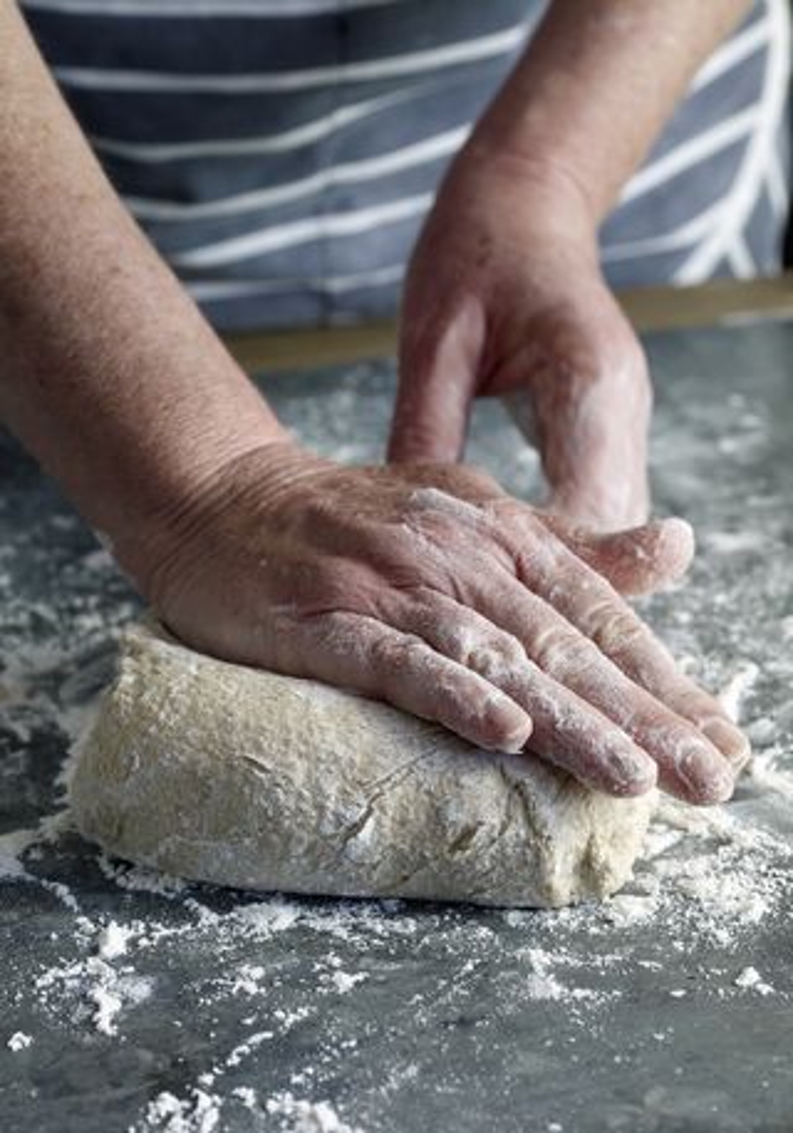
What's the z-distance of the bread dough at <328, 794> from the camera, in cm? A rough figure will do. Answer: about 93 centimeters
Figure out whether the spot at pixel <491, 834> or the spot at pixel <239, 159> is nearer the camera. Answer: the spot at pixel <491, 834>
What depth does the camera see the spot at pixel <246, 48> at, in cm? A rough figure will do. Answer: about 127 centimeters
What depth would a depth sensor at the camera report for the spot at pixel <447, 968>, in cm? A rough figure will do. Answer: about 90 centimeters
